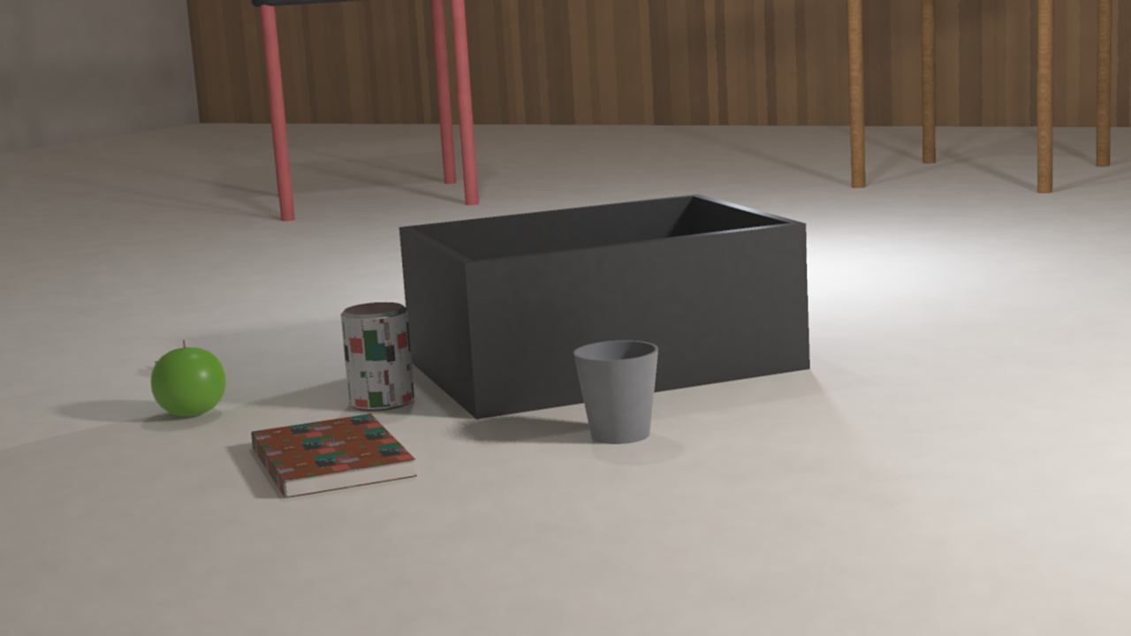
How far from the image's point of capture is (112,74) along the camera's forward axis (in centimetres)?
548.1

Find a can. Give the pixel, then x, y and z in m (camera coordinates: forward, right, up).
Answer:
(377, 356), at (1.750, -0.206, -0.042)

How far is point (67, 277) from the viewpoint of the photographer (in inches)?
107.87

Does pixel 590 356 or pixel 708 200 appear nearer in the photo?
pixel 590 356

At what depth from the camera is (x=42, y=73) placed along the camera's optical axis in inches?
206.47

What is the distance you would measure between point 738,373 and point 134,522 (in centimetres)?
69.9

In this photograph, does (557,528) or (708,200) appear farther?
(708,200)

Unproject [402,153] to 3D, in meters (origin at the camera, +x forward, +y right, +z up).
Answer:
(4.393, -0.449, 0.454)

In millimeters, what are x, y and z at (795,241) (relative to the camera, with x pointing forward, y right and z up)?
(1797, 260, 86)

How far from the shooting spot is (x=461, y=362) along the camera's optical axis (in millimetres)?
1740

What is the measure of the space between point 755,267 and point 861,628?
0.720 m

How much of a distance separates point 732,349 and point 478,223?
1.233ft

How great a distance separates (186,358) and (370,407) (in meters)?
0.211

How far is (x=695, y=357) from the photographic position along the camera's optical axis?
5.849 ft

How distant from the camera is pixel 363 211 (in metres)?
3.318

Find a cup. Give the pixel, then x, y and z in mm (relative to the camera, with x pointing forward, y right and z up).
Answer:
(618, 389), at (1569, 52, -70)

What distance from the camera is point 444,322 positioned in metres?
1.794

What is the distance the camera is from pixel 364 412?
176.3 cm

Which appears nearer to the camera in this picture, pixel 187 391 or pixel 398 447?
pixel 398 447
